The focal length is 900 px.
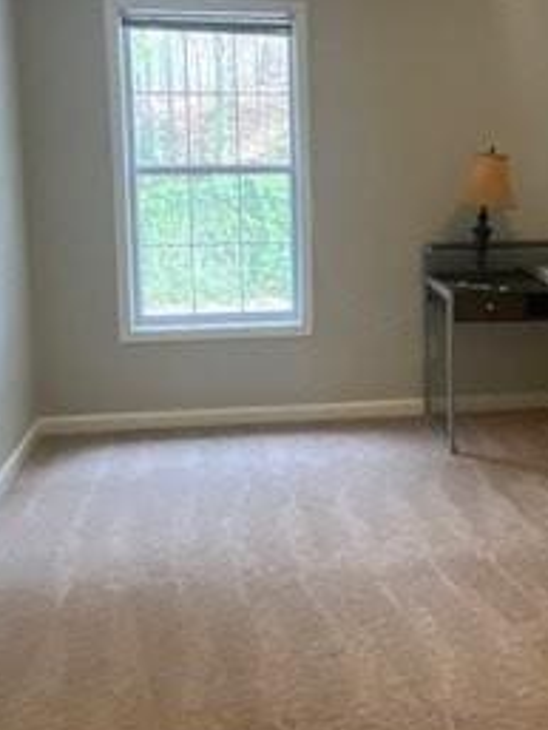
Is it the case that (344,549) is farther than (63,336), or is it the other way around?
(63,336)

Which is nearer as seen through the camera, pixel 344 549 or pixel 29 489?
pixel 344 549

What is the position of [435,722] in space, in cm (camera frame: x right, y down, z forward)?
(40, 85, 226)

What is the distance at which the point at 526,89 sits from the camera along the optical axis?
4263 millimetres

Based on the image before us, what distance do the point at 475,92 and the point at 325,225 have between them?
1007mm

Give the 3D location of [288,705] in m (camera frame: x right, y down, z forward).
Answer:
(0.05, 0.83, 2.38)

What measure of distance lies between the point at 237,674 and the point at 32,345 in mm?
2330

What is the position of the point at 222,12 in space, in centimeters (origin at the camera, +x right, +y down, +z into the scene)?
(-24, -167, 413)

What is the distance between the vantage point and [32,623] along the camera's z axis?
2874mm

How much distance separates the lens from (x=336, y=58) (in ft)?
13.7

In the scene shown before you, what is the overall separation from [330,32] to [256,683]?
9.66 feet

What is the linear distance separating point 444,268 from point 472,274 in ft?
0.59

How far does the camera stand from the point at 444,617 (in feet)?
8.93

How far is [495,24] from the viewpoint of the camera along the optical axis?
4.19 metres

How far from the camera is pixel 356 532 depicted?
10.9ft

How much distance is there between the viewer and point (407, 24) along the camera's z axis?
13.6 ft

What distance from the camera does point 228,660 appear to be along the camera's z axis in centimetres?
260

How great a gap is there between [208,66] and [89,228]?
3.15 feet

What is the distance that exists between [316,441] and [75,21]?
2241 millimetres

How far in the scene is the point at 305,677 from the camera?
2.49 meters
